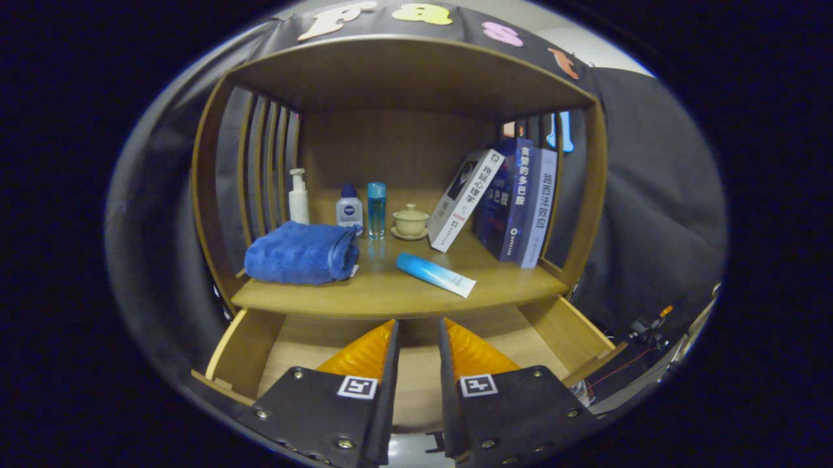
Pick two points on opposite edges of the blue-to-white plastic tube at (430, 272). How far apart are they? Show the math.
True size ~ 12.5 cm
Opposite edges: (396, 258), (472, 290)
Size in pixels = sqrt((472 - 396)**2 + (290 - 258)**2) = 82 px
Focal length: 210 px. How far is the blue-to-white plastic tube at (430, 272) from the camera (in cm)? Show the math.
Depth = focal length * true size / size in pixels = 210 * 12.5 / 82 = 32.0 cm
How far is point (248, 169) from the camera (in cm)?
24.5
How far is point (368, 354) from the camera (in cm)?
9.4
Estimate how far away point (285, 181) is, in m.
0.381
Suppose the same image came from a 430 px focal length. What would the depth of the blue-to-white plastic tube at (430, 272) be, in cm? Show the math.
Depth = focal length * true size / size in pixels = 430 * 12.5 / 82 = 65.5 cm
